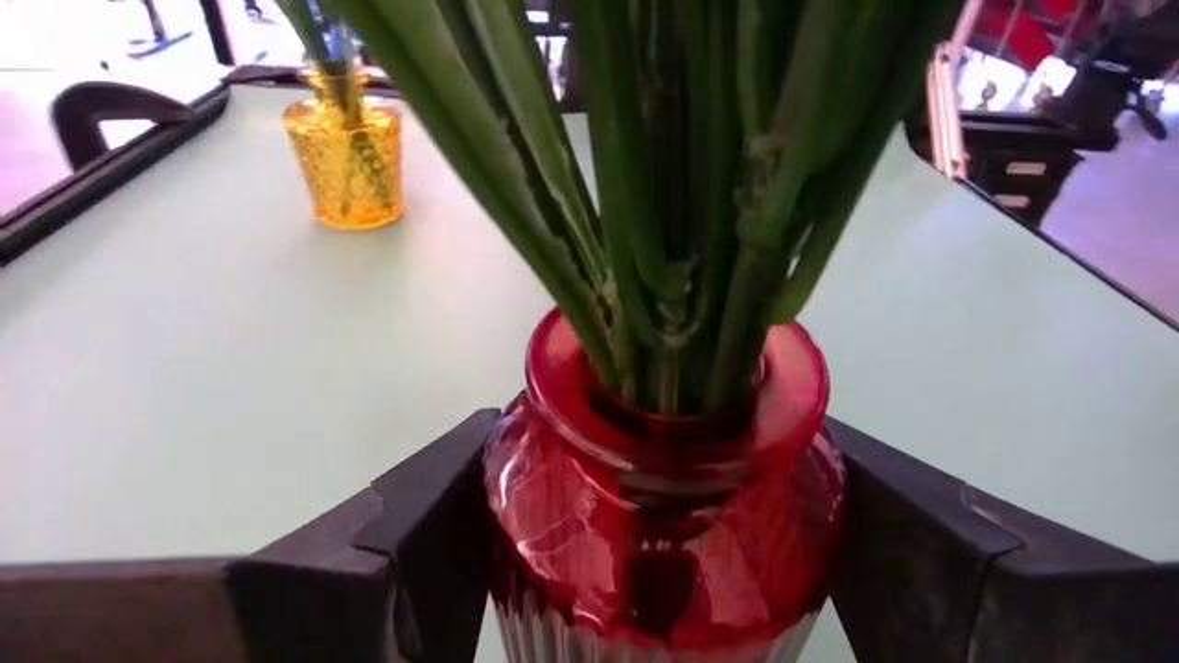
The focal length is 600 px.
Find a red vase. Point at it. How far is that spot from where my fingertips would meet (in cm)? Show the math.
Where the fingertips would meet: at (650, 441), depth ≈ 11.0 cm
Red vase: at (669, 514), depth ≈ 7.2 cm
Forward = object depth − fingertip depth = 7.2 − 11.0 = -3.8 cm
Right of the fingertips ≈ -0.1 cm
Down from the fingertips ≈ 0.2 cm
Straight-line distance = √(forward² + right² + down²) = √((-3.8)² + (-0.1)² + 0.2²) = 3.8 cm
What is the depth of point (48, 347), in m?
0.298
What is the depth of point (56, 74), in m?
3.073
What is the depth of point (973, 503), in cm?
7.0
